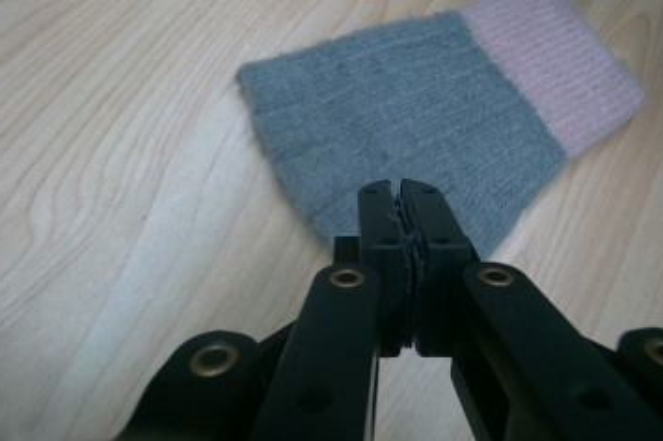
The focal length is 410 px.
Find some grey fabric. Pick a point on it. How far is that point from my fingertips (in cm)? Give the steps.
Where the fingertips would meet: pixel (404, 230), depth ≈ 11.2 cm
Grey fabric: pixel (390, 105), depth ≈ 16.5 cm
Ahead = object depth − fingertip depth = 16.5 − 11.2 = 5.3 cm
Right of the fingertips ≈ -0.1 cm
Down from the fingertips ≈ -5.0 cm
Straight-line distance = √(ahead² + right² + down²) = √(5.3² + (-0.1)² + (-5.0)²) = 7.3 cm
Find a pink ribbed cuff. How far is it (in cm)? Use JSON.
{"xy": [535, 36], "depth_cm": 17.6}
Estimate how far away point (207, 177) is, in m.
0.153
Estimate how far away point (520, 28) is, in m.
0.176
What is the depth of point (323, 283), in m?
0.075
